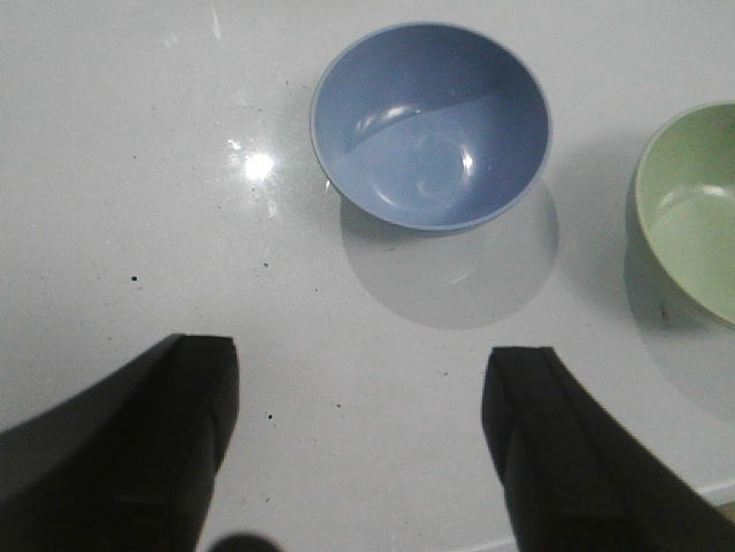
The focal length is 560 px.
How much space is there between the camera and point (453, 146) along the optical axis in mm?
367

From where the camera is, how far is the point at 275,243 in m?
0.346

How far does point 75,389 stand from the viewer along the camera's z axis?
1.036ft

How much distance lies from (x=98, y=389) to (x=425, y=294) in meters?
0.258

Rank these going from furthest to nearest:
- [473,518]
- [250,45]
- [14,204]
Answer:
1. [250,45]
2. [14,204]
3. [473,518]

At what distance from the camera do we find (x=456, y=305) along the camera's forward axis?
33.2cm

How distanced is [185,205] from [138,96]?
0.299 ft

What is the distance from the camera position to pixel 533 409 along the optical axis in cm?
9.0

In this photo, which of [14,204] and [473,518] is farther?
[14,204]

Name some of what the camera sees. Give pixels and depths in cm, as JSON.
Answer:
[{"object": "green bowl", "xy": [691, 214], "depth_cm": 34.9}, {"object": "blue bowl", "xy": [430, 125], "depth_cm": 36.9}]

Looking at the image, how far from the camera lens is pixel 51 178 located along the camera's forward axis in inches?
14.25

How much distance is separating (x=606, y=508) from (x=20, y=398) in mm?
333

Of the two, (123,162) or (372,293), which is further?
(123,162)

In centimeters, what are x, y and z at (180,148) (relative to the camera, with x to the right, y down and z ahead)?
(-12.3, -6.6, 36.9)

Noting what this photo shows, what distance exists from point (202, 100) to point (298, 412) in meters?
0.216

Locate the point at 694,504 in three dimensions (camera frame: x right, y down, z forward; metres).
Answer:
(0.041, 0.032, 0.071)

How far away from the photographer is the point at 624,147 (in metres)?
0.368

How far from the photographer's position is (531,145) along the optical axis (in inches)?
12.57
